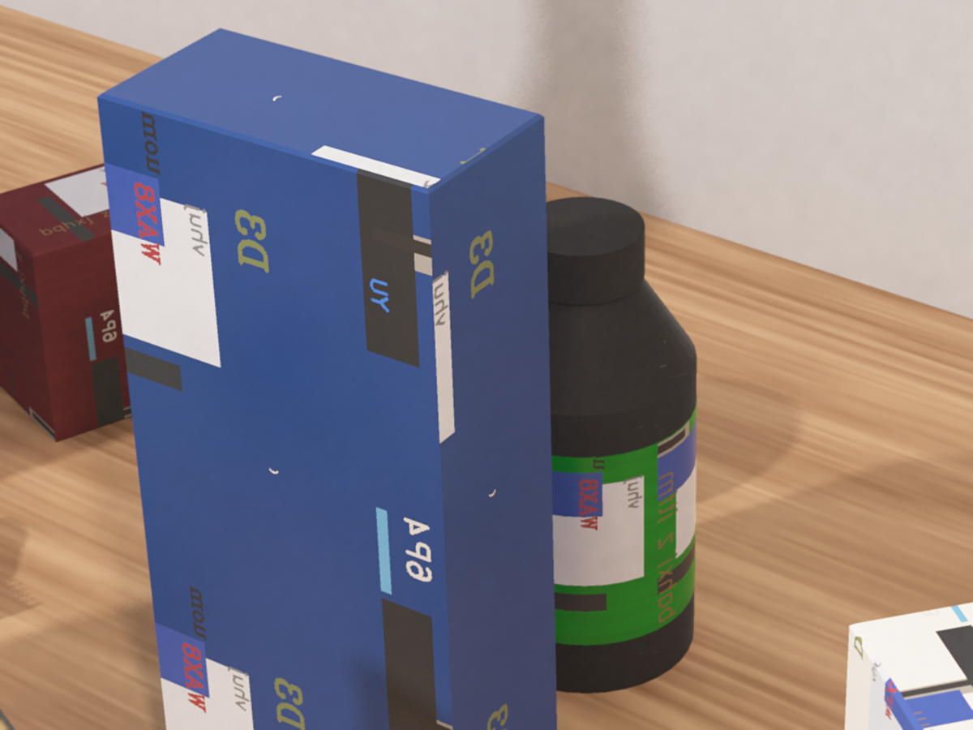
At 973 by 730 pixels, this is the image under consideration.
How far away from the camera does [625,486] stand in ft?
2.205

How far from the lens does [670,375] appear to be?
66.9 centimetres

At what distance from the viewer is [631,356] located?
0.663 m

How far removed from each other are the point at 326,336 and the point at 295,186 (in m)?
0.033

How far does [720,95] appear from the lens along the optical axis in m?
0.882

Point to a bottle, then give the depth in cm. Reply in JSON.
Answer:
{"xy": [617, 454], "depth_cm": 66.7}

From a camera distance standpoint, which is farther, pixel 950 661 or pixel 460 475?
pixel 460 475

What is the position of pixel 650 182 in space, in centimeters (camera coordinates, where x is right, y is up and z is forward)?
(5.4, 5.9, 91.6)

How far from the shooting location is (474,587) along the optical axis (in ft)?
1.930

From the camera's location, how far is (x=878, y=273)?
87.2 centimetres

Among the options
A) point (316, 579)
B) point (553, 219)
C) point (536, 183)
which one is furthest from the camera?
point (553, 219)

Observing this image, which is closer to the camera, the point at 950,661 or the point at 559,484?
the point at 950,661

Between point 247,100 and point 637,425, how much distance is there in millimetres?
145

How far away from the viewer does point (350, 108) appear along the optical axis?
1.850 ft

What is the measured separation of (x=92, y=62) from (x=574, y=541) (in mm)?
427

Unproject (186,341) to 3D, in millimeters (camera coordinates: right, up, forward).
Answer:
(-63, 5, 592)

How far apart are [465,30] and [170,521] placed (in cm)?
35.5

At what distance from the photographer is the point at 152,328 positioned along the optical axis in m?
0.596
